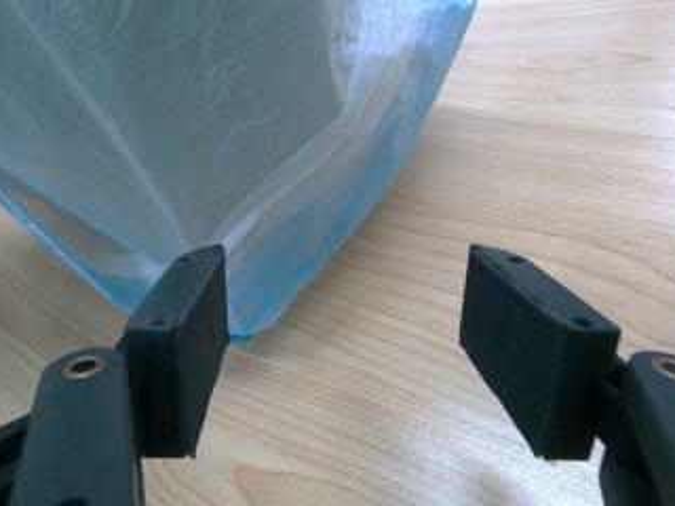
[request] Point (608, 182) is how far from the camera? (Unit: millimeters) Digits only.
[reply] 197
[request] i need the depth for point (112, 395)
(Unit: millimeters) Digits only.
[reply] 58
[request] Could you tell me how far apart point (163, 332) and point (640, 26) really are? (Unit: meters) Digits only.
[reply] 0.33
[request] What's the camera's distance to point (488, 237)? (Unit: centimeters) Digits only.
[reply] 19
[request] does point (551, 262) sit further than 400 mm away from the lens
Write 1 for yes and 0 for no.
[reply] 0
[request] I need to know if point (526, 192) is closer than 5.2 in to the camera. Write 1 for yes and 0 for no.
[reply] 0
